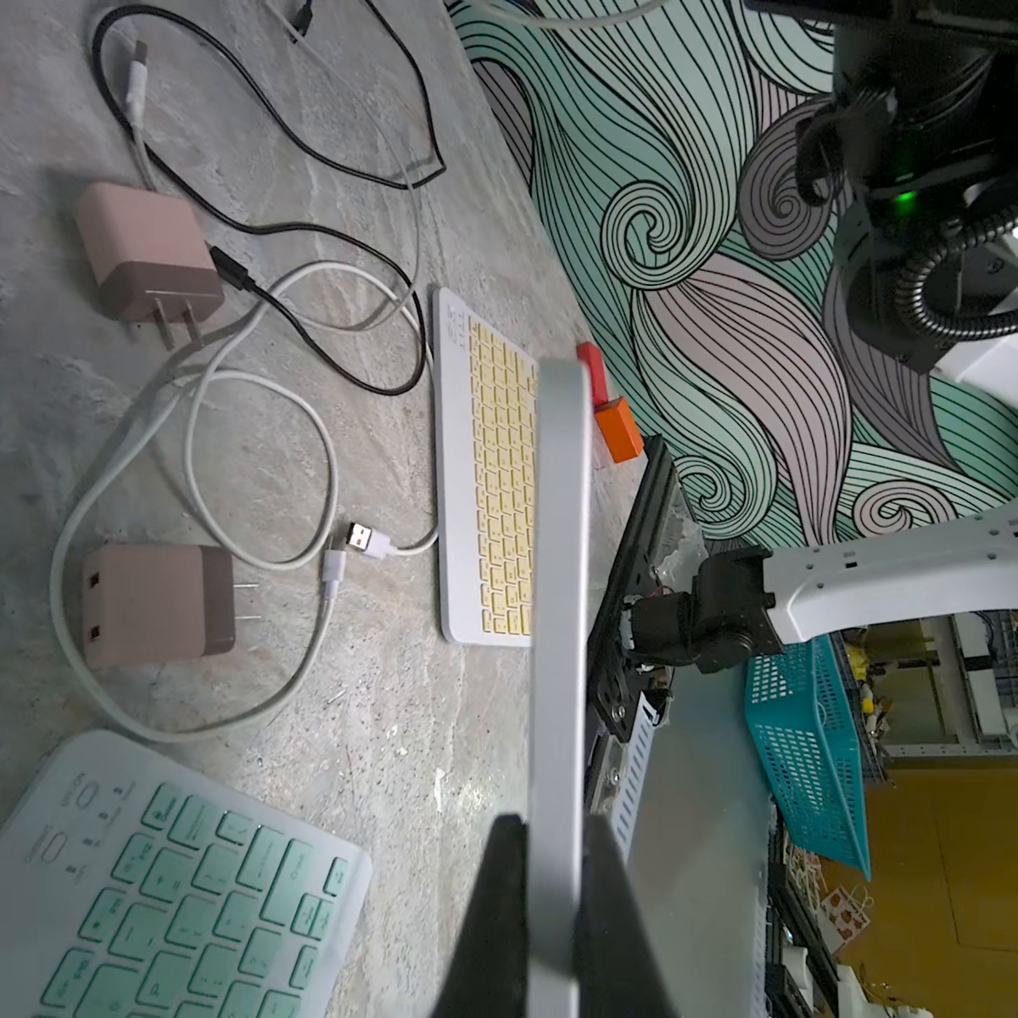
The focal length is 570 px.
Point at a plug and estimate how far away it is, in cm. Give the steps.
Position in the image: (160, 602)
Edge pixels: (159, 545), (159, 662)
Apparent span = 662 - 545 = 117 px
Physical span: about 4.1 cm
Distance from the camera = focal length * physical span / apparent span = 570 * 4.1 / 117 = 20.0 cm
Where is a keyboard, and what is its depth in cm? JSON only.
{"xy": [149, 899], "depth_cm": 21.0}
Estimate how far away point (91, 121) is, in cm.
25.2
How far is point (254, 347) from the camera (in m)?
0.294
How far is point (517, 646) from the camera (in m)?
0.421
